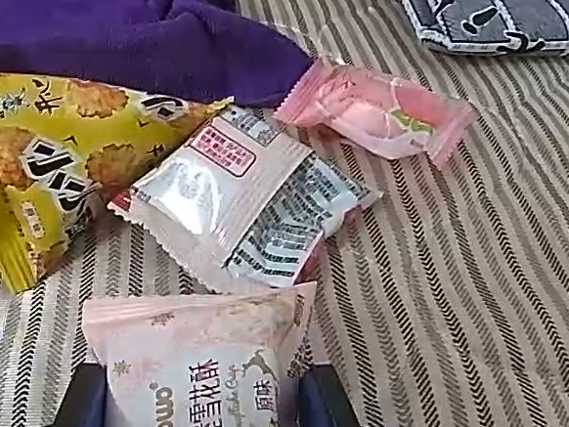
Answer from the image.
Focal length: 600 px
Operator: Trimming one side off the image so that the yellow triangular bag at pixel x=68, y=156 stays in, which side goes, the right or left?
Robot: Right
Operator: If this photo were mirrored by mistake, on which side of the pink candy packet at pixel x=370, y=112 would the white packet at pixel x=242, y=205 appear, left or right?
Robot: Right
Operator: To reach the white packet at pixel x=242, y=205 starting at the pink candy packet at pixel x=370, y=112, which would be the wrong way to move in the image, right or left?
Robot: Right
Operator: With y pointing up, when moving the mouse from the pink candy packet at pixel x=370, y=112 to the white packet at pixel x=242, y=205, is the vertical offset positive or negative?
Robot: Negative
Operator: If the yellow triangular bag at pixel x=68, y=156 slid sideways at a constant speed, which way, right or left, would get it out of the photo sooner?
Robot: Left
